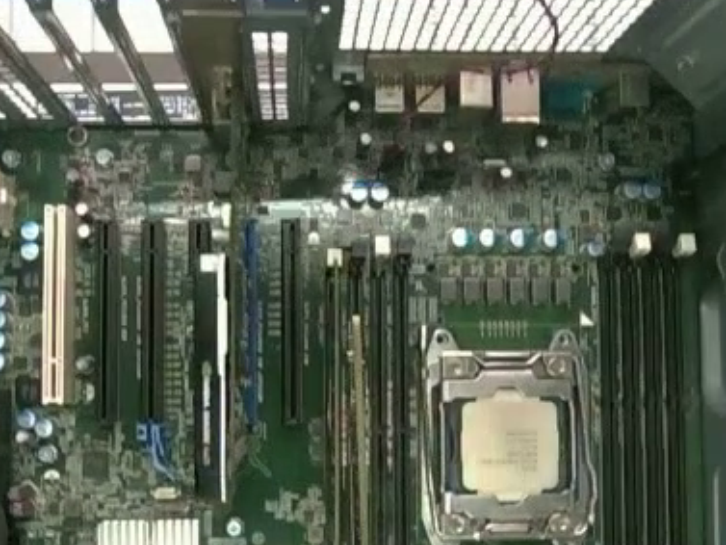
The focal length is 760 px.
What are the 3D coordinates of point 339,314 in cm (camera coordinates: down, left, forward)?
(1.9, 1.1, 34.2)

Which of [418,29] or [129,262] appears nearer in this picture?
[418,29]

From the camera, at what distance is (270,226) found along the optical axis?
0.35 metres

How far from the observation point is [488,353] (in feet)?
1.12

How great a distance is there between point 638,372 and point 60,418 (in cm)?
26.0

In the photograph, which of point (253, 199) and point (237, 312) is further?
point (253, 199)

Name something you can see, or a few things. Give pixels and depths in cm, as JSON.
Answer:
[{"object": "square metal CPU socket", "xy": [511, 445], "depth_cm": 33.4}]

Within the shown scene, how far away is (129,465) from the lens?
32.5 centimetres

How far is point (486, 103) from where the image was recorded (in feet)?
1.10

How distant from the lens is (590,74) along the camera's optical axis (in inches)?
13.67

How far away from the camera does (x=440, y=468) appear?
1.090 feet

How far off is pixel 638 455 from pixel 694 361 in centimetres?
5.1

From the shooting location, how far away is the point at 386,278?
1.132 ft

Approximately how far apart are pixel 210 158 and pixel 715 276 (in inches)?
9.21

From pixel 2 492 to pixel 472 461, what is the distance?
202 mm

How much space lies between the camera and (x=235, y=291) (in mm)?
277

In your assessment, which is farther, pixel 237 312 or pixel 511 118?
pixel 511 118

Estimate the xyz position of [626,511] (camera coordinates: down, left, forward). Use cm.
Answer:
(10.8, -11.9, 34.0)
